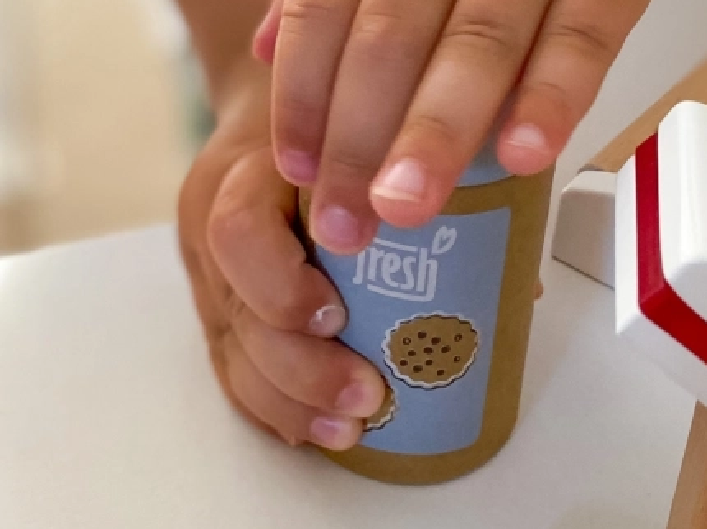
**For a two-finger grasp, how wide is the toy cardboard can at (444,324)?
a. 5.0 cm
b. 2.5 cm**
a

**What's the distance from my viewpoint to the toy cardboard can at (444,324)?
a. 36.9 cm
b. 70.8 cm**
a

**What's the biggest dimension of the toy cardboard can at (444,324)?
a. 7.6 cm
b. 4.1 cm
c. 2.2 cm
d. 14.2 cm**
a

